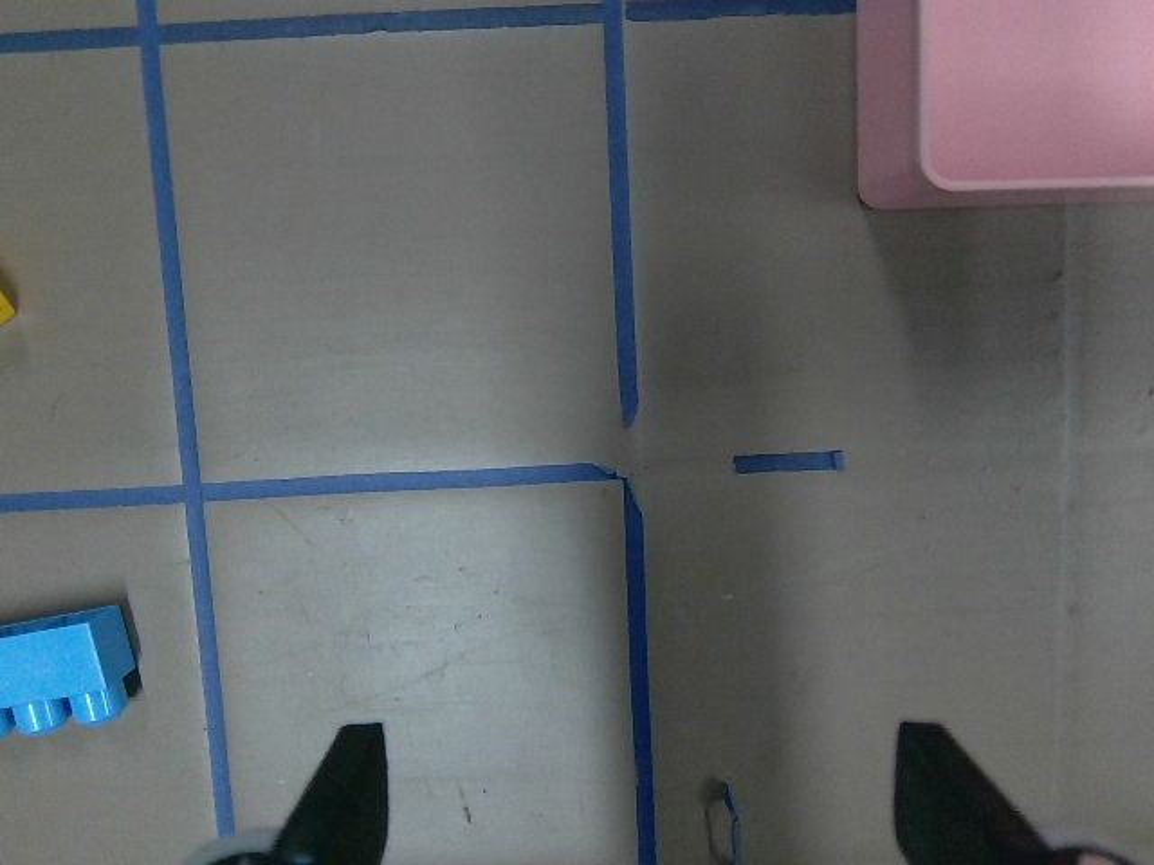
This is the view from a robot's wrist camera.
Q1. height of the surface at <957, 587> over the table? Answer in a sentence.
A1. Its height is 0 cm.

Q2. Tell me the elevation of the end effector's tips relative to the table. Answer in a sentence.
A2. The tips are 30 cm up.

